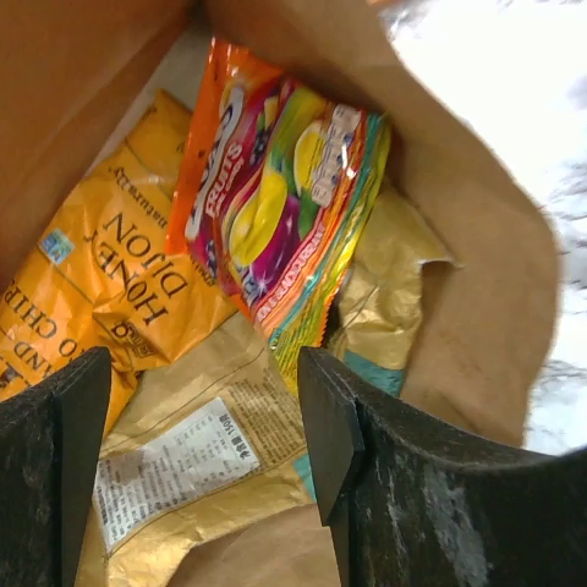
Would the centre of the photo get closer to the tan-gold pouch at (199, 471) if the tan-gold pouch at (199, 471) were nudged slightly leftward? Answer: No
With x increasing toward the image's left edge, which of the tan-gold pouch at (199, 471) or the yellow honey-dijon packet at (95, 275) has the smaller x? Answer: The tan-gold pouch
